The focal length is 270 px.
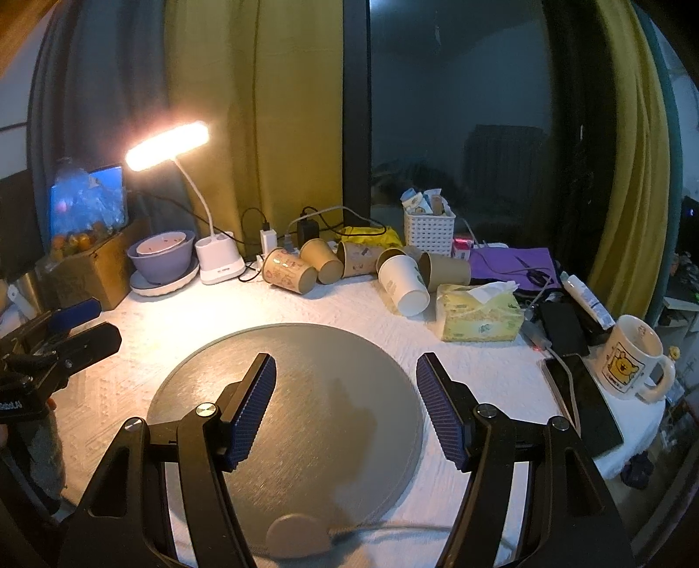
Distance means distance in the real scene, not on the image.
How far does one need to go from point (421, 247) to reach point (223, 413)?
0.52 meters

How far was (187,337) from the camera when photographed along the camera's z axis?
1.207 feet

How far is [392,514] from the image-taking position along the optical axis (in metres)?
0.16

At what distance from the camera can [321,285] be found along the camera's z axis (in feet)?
1.68

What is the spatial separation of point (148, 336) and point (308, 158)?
1.492 ft

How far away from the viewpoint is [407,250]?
0.49 m

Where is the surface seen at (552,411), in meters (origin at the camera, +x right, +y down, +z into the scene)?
(0.244, 0.149, 0.222)

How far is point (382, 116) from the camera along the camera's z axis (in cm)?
55.7

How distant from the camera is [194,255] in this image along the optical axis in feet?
1.82

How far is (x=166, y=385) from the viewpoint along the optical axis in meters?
0.28

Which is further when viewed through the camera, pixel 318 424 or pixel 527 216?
pixel 527 216

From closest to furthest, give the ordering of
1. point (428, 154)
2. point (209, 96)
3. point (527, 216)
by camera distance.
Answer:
point (209, 96), point (428, 154), point (527, 216)

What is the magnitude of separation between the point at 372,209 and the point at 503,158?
19.94 inches

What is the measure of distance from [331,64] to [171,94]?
32.9 cm

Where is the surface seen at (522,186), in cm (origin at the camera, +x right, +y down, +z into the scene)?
(63.9, -35.9, 77.5)

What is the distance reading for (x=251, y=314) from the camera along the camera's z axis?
0.43m

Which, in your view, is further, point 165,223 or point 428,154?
point 428,154
